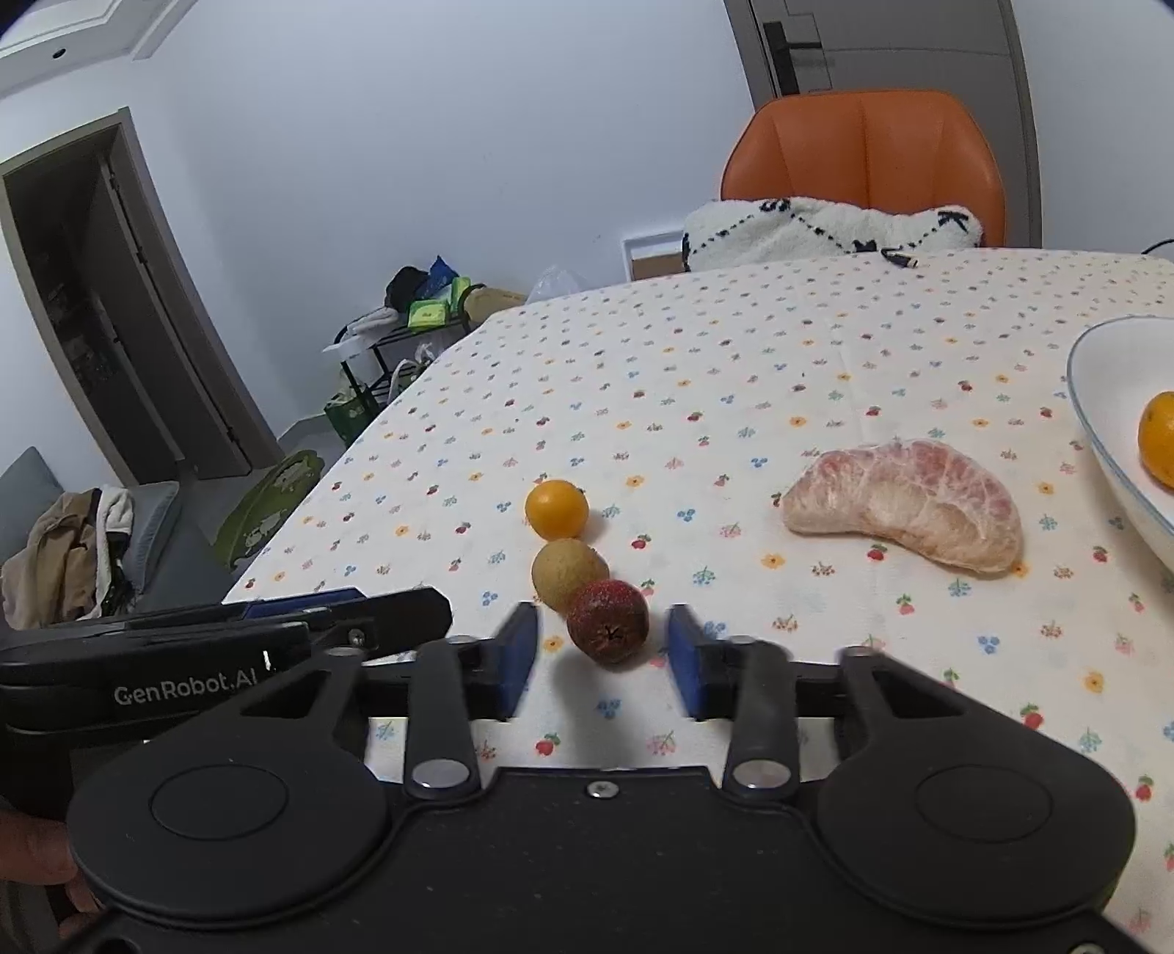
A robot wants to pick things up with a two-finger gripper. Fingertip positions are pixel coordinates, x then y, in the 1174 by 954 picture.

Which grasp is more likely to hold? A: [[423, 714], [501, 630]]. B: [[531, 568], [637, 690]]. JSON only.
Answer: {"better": "B", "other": "misses"}

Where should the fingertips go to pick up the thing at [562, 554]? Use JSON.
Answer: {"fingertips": [[535, 648], [649, 573]]}

